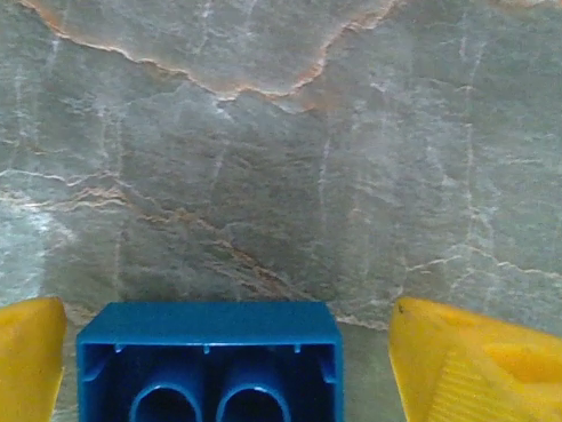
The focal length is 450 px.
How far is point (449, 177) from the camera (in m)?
0.10
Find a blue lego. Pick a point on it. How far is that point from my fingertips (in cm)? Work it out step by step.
Where the fingertips would meet: pixel (229, 319), depth ≈ 9.3 cm
Blue lego: pixel (162, 366), depth ≈ 8.5 cm
Ahead = object depth − fingertip depth = 8.5 − 9.3 = -0.8 cm
Right of the fingertips ≈ -1.3 cm
Down from the fingertips ≈ 0.6 cm
Straight-line distance = √(ahead² + right² + down²) = √((-0.8)² + (-1.3)² + 0.6²) = 1.6 cm
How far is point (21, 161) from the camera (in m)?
0.10
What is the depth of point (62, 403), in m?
0.10
